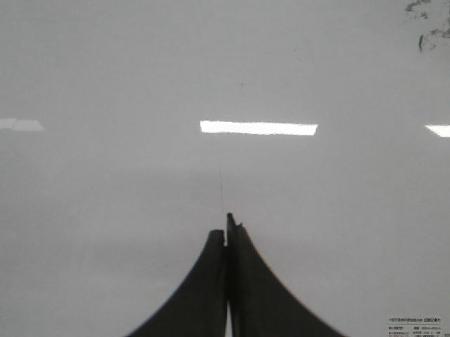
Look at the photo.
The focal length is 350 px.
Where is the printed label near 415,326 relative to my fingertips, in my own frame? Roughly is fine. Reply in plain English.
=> Shift 0.14 m to the right, 0.14 m down and 0.11 m forward.
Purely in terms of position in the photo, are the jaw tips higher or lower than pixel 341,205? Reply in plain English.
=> The jaw tips are lower in the photo.
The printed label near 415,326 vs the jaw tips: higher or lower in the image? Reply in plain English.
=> The printed label near 415,326 is lower in the image.
